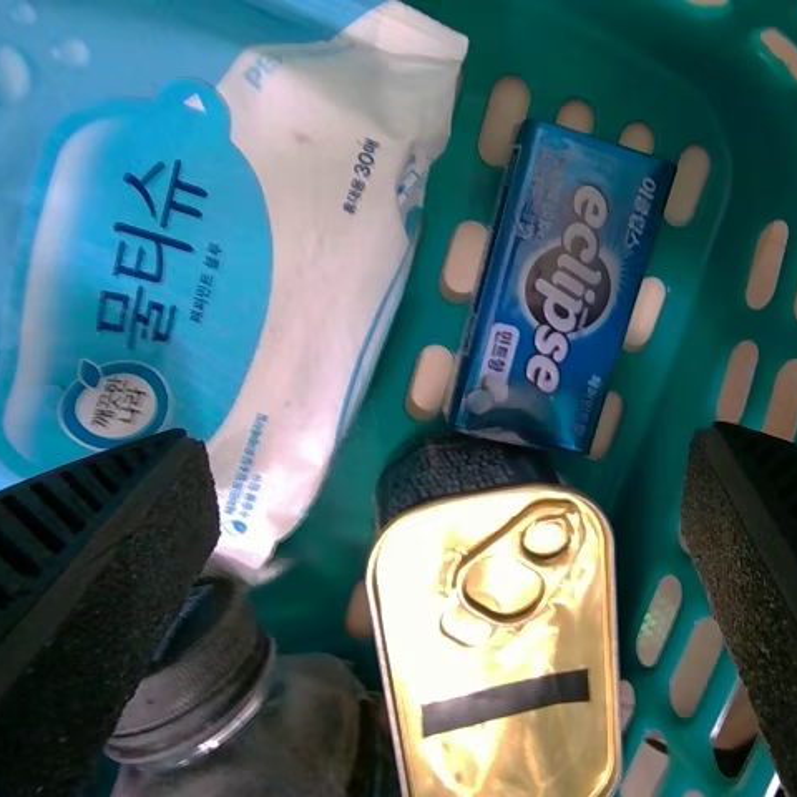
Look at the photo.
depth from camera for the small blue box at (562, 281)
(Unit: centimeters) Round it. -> 16
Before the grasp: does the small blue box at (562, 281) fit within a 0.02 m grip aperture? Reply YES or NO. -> NO
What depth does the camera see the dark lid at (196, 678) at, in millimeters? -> 139
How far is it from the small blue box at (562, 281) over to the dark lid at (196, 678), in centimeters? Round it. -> 12
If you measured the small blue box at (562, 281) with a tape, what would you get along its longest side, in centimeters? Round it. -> 8
